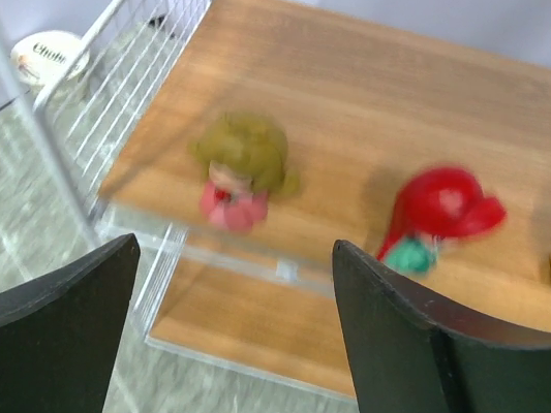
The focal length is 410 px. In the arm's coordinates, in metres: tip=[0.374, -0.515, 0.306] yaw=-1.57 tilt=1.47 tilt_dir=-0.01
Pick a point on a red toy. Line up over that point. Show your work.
Red toy: at (442, 207)
Going straight down, the gripper lands at: (215, 381)
Error right in the picture ~ 0.076 m
Error up in the picture ~ 0.014 m
Picture right, in the arm's axes = (cos(yaw), sin(yaw)) = (cos(-1.57), sin(-1.57)) = (0.001, -1.000)
Picture up, in the arm's axes = (-sin(yaw), cos(yaw)) = (1.000, 0.001)
Move = error right * picture right + error up * picture up = 0.076 * (0.001, -1.000) + 0.014 * (1.000, 0.001) = (0.014, -0.076) m
Goal = tip + move = (0.374, -0.515) + (0.014, -0.076) = (0.388, -0.591) m
Length of the move = sqrt(0.014**2 + (-0.076)**2) = 0.077 m
Lined up before moving (within 0.02 m)? 0.077 >= 0.02, so no
